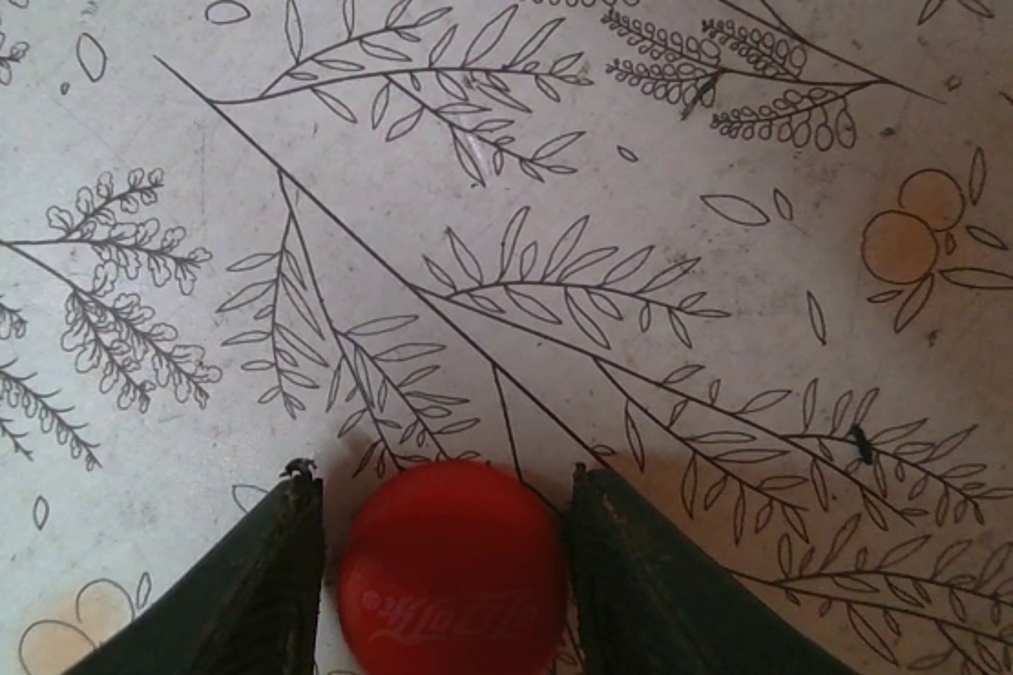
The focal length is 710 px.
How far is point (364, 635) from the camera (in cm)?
8.8
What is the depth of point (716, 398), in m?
0.10
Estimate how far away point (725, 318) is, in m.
0.10
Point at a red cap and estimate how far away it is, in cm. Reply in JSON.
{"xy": [453, 579], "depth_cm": 8.7}
